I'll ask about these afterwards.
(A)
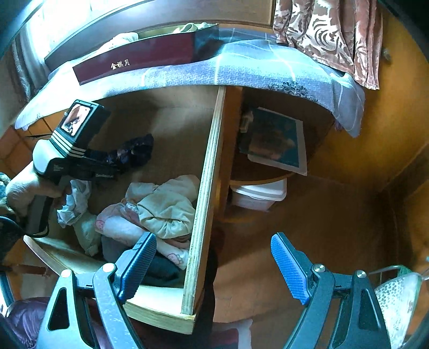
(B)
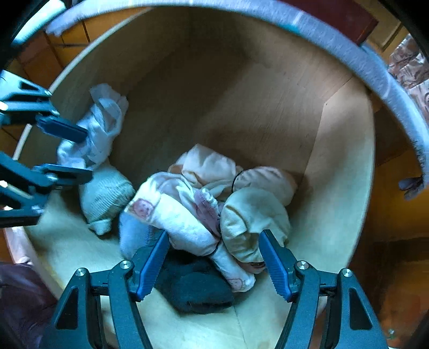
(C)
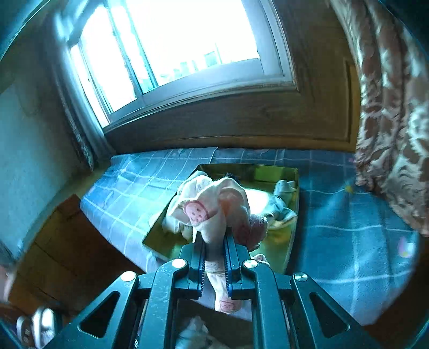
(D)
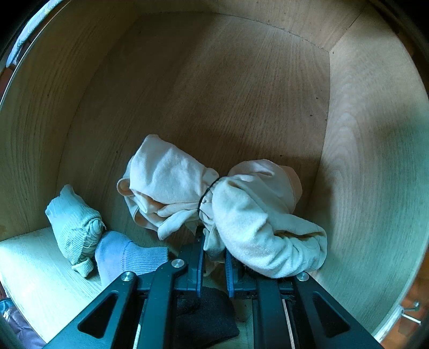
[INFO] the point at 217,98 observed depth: 15.1 cm
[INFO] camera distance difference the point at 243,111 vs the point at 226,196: 7.8 cm
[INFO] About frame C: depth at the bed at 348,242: 23.3 cm
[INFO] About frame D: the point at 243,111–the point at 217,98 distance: 3.0 cm
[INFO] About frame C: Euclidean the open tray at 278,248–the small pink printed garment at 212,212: 23.6 cm
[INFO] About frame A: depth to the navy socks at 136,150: 29.1 cm
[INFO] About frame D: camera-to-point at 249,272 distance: 6.8 cm
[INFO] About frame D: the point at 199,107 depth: 15.0 cm
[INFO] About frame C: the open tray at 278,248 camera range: 28.1 cm
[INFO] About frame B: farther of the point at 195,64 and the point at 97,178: the point at 195,64
